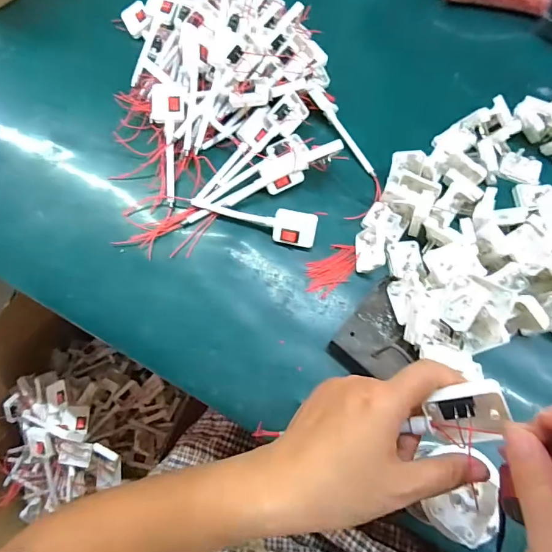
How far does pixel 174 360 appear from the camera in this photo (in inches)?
15.85

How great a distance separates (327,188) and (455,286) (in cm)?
18.6

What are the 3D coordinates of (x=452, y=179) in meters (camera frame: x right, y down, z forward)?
(0.210, -0.116, 0.458)

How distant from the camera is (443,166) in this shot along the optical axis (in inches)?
18.86

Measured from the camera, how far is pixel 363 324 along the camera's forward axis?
406mm

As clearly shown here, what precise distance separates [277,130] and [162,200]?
0.17 meters

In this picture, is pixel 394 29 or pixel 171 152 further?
pixel 394 29

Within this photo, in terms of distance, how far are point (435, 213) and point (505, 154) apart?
0.502 ft

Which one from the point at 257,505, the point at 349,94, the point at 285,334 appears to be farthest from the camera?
the point at 349,94

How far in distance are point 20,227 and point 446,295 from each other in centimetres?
49.0

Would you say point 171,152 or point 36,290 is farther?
point 171,152

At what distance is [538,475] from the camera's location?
21.1 centimetres

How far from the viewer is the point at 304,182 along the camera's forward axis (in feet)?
1.58

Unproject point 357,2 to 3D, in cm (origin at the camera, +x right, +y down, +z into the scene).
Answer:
(16.0, -53.6, 72.8)

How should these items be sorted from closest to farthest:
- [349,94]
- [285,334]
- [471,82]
[285,334], [471,82], [349,94]

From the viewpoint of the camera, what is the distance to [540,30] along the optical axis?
57.2 centimetres

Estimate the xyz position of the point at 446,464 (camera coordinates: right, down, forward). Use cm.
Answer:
(10.0, 10.9, 23.7)

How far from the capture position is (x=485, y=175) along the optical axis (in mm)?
458

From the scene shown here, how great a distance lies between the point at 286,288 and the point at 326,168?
0.16 metres

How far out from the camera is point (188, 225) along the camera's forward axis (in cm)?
46.2

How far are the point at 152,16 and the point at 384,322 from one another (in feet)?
1.70

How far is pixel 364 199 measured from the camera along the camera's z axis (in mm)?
478

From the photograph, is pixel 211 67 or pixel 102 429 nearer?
pixel 211 67
